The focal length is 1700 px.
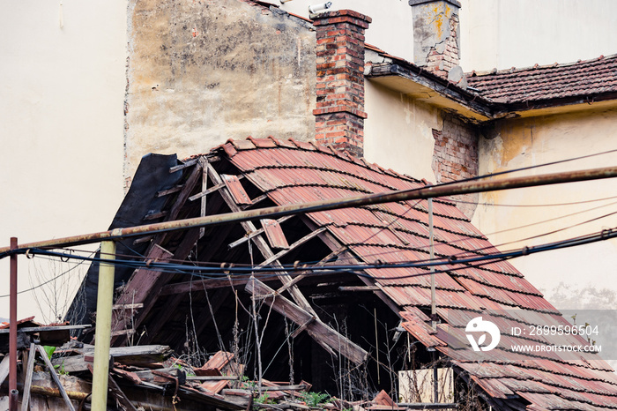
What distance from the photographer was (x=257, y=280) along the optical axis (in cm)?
1843

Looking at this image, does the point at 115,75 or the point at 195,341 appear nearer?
the point at 195,341

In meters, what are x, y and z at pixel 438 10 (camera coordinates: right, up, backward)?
(2.33, 3.50, -30.46)

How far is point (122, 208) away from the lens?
19.2m

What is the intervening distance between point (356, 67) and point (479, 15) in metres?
13.6

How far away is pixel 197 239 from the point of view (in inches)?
796

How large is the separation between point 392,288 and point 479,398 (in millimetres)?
1676

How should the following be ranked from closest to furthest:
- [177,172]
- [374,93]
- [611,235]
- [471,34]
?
[611,235]
[177,172]
[374,93]
[471,34]

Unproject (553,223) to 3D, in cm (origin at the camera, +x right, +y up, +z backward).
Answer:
(425, -31, -2941)

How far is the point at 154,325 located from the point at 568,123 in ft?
35.8

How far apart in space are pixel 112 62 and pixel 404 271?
1349 cm

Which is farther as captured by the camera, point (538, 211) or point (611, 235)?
point (538, 211)

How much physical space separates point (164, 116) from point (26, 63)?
274 centimetres

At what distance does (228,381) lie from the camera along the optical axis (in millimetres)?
16917

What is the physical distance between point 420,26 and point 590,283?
18.3 ft

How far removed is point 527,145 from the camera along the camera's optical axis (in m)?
30.4

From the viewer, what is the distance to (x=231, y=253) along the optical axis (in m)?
21.6

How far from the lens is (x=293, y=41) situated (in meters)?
27.1

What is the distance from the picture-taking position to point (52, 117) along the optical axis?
3067cm

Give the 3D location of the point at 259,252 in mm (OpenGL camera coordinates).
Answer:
(-639, -616, -22173)

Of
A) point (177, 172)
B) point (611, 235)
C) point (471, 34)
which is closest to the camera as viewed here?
point (611, 235)

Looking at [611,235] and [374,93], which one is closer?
[611,235]

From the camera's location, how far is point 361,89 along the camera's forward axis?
26152 mm
